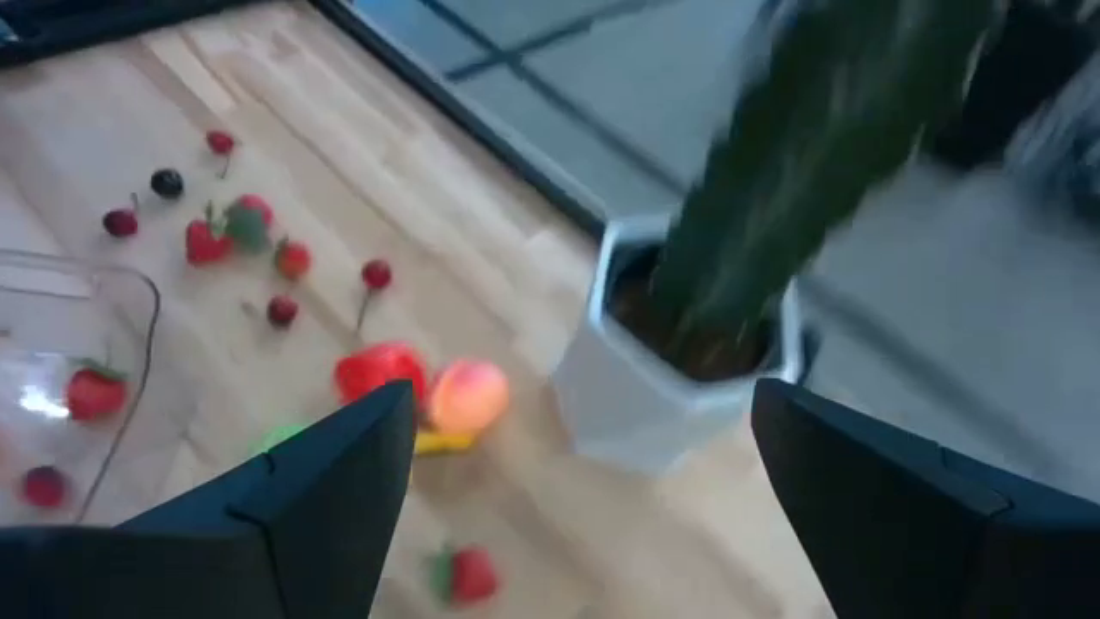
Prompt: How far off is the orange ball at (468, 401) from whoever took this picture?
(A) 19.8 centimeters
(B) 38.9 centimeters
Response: (B)

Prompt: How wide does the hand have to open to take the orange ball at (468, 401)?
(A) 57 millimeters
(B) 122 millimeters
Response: (A)

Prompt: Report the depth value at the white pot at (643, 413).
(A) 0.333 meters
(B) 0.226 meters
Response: (A)

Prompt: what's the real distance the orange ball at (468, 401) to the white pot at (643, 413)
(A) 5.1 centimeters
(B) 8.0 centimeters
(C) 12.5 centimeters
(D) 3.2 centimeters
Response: (C)

